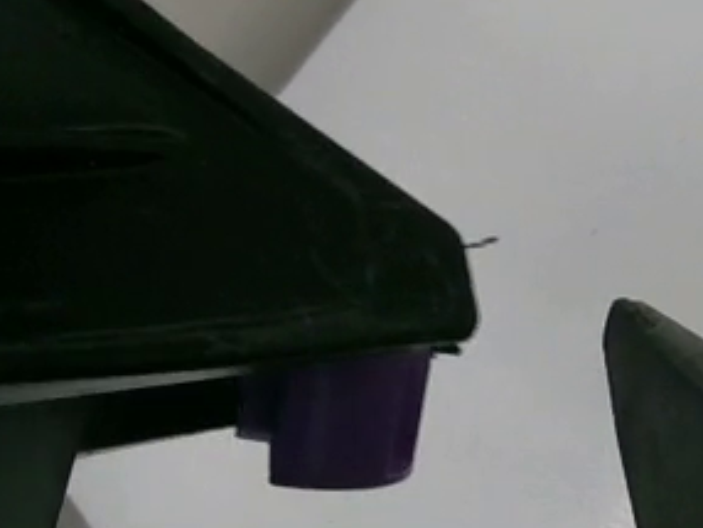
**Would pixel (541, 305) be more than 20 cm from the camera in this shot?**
yes

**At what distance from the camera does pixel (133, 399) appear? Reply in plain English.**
Pixel (133, 399) is at a depth of 16.3 cm.

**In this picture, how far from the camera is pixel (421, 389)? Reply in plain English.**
Pixel (421, 389) appears at a camera distance of 11.4 cm.

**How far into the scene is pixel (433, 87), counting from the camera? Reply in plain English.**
Measured from the camera, pixel (433, 87) is 57.4 cm away.

